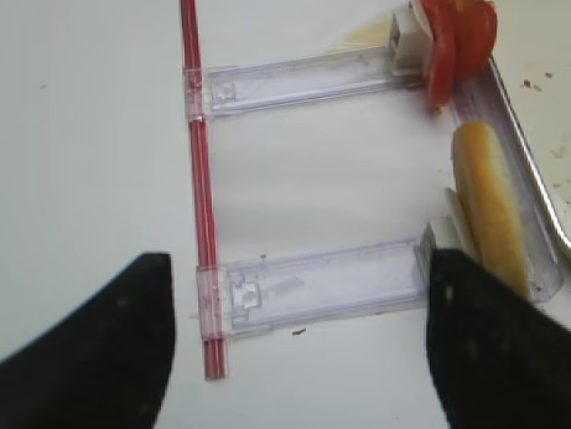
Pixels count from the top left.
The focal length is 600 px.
> What's the camera depth reading for the point at <312, 215>, in m? Number only.
0.350
> What's the camera depth reading for the point at <333, 291>, in m? Number only.
0.332
> What's the camera depth reading for the point at <405, 251>, in m? Number only.
0.337
